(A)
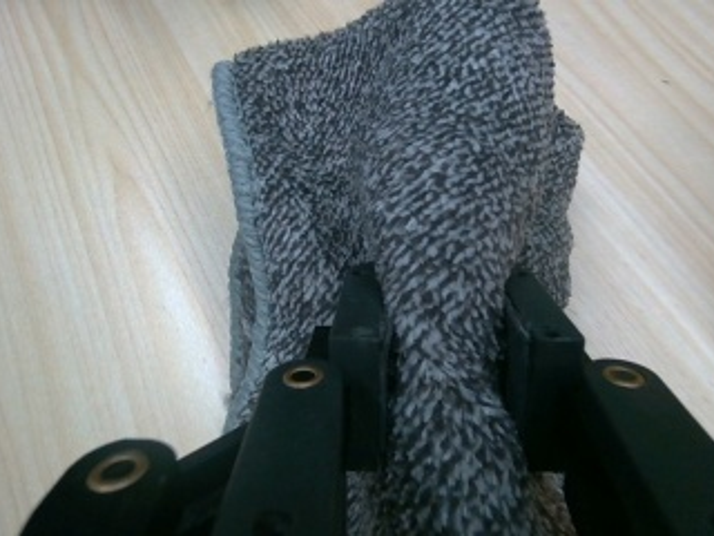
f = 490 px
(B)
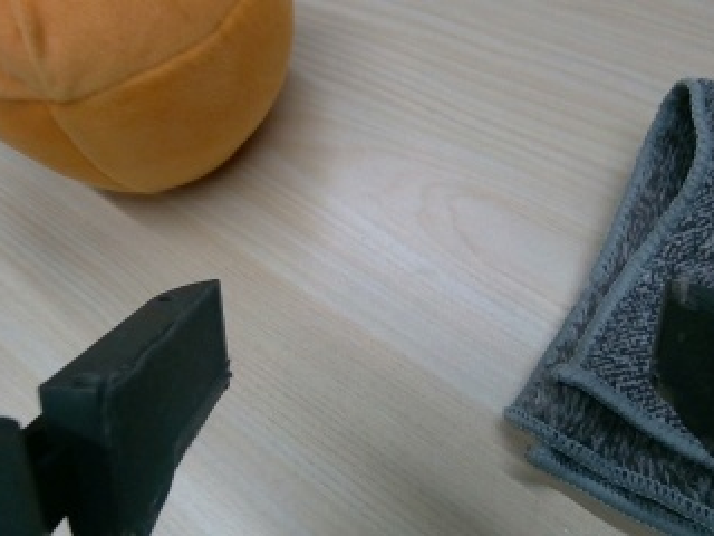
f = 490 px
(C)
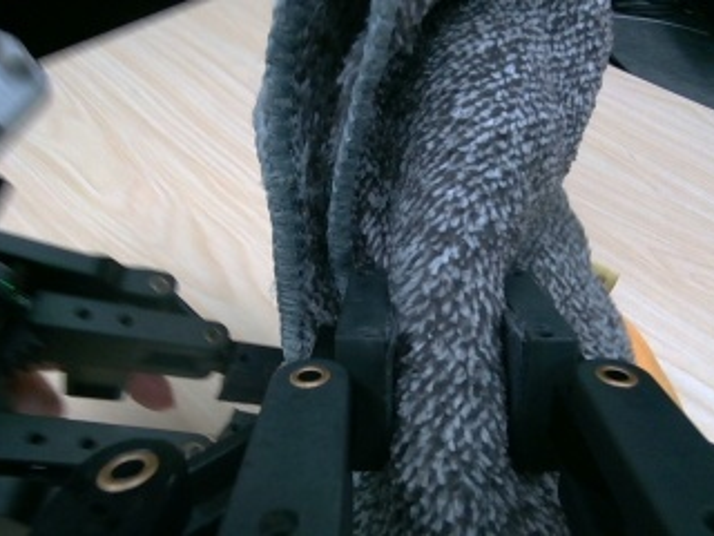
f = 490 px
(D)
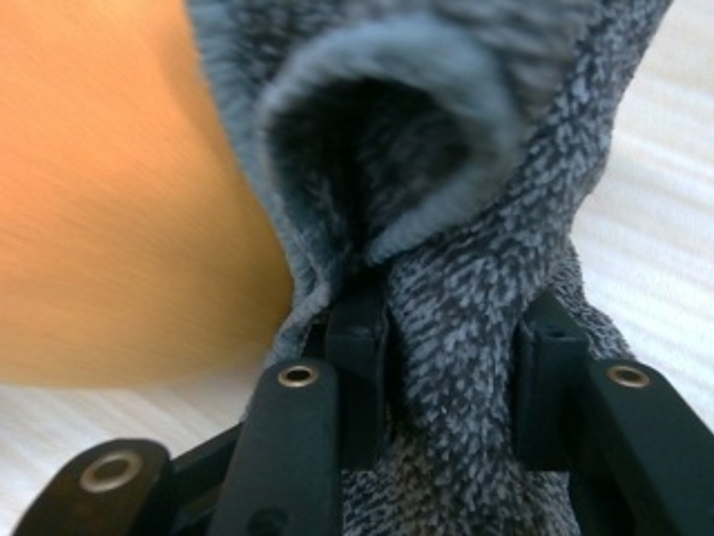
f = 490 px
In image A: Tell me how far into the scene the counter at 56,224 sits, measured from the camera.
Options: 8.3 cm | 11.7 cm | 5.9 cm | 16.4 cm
16.4 cm
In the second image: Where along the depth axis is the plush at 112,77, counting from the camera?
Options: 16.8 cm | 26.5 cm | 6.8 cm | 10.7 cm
16.8 cm
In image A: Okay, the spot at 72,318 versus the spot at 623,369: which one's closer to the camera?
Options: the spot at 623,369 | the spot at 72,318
the spot at 623,369
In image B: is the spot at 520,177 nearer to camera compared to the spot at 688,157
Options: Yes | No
No
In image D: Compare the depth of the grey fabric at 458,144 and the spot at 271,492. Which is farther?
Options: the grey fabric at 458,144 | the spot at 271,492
the grey fabric at 458,144
